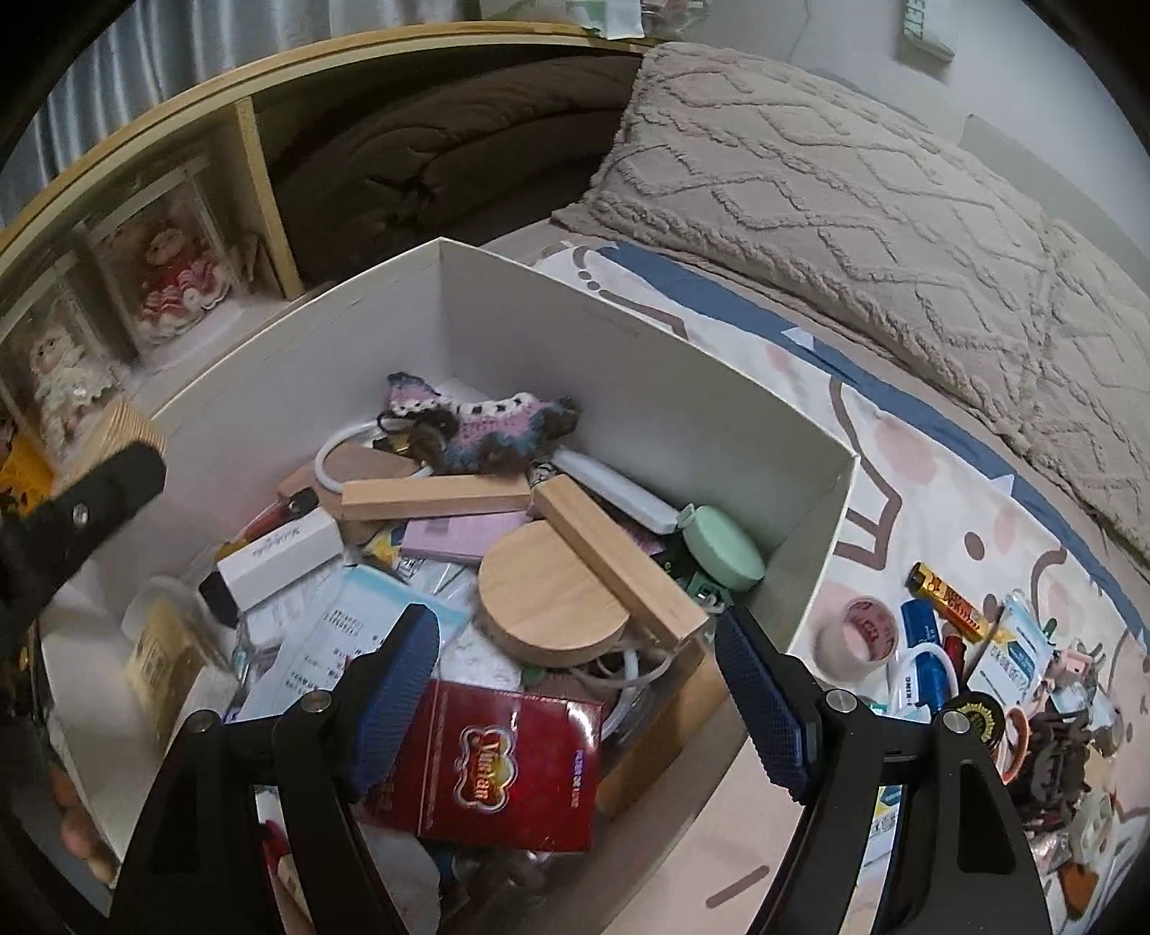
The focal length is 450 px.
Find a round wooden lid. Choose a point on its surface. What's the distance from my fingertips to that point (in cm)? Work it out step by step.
Where the fingertips would meet: at (582, 618), depth ~ 12.9 cm
Round wooden lid: at (553, 615), depth ~ 16.8 cm
Ahead = object depth - fingertip depth = 16.8 - 12.9 = 3.9 cm
Right of the fingertips ~ -1.1 cm
Down from the fingertips ~ 1.0 cm
Straight-line distance = sqrt(ahead**2 + right**2 + down**2) = sqrt(3.9**2 + (-1.1)**2 + 1.0**2) = 4.2 cm
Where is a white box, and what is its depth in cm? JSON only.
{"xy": [688, 426], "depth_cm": 21.1}
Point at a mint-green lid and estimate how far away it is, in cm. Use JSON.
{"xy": [720, 546], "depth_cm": 19.9}
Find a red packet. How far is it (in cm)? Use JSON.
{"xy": [493, 767], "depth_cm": 11.7}
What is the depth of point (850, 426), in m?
0.305
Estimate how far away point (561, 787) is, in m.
0.118
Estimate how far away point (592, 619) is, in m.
0.168
